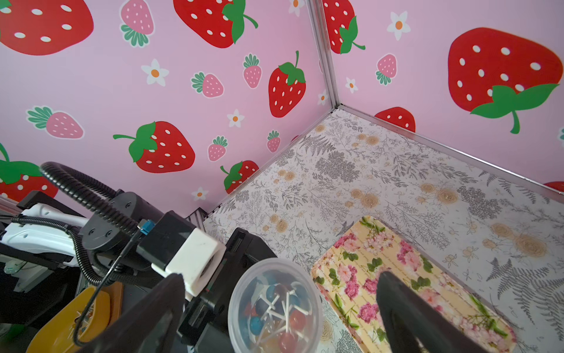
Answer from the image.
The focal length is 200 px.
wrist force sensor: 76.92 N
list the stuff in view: A black and white robot arm with cables, a clear round container, a flowery mat, a grey floral-patterned surface, a yellow object and strawberry-print walls.
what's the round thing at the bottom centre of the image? a clear container with small colored pieces in it
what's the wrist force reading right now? 76.92 N
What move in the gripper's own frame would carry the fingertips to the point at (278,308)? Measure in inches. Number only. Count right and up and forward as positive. 0.0, -3.2, 1.6
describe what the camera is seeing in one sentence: A robot arm and a clear round container of small white, blue and red pieces by a floral-patterned surface, with pink strawberry-print walls behind.
